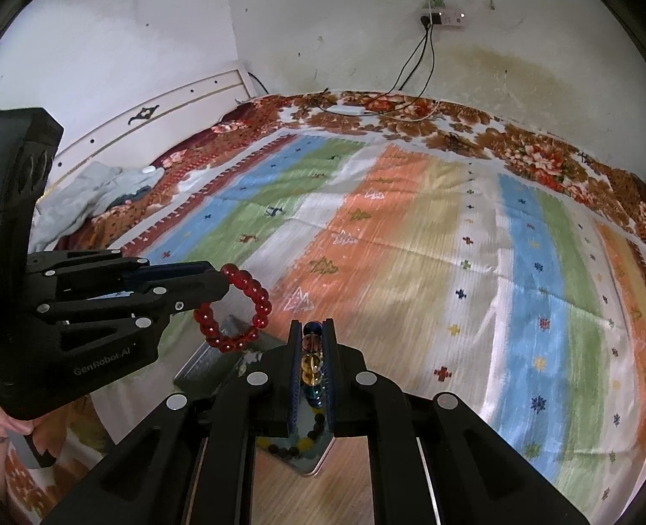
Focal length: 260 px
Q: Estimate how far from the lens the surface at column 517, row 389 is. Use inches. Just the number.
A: 8
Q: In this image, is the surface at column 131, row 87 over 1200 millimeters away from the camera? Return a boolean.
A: False
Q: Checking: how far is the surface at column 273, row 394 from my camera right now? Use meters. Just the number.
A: 0.07
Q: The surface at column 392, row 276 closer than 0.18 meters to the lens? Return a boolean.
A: False
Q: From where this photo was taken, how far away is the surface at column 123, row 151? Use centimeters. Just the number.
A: 66
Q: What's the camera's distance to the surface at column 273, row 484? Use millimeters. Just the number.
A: 164
